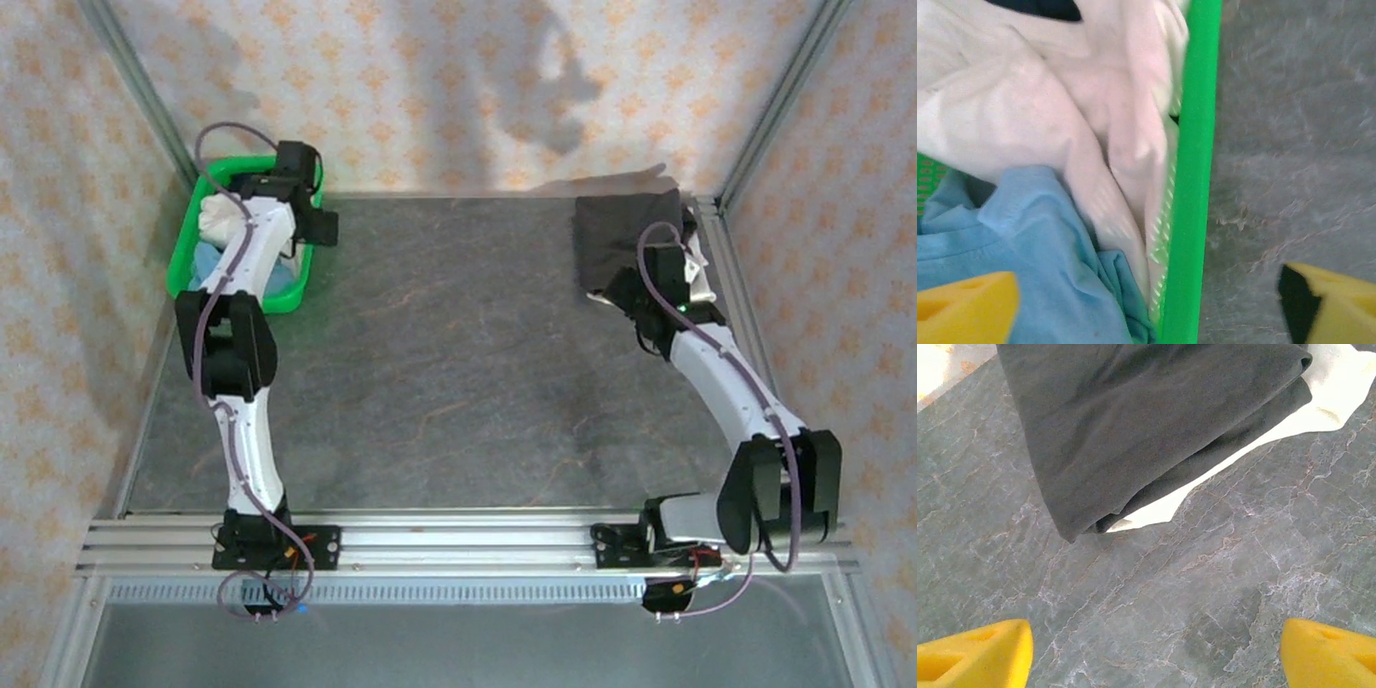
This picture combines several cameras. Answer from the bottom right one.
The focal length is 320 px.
Along the viewing direction, how far away is the off-white t-shirt at pixel column 1330, row 387?
a: 10.9cm
b: 48.4cm
c: 23.0cm
c
What depth does the camera see the folded dark grey t-shirt at pixel column 1151, row 412 at?
a: 23.4cm
b: 109.6cm
c: 50.7cm
d: 10.8cm
a
Please report the distance between the lens and the point at column 1175, row 519.
a: 26.2cm
b: 55.5cm
c: 117.6cm
a
Camera distance of the point at column 1162, row 522?
a: 26.5cm
b: 111.2cm
c: 54.3cm
a
Depth to the point at column 1336, row 664, please.
a: 3.5cm
b: 6.5cm
b
From where this photo was taken, how far away is the point at column 1323, row 483?
a: 10.8cm
b: 7.4cm
c: 15.9cm
d: 23.4cm
d
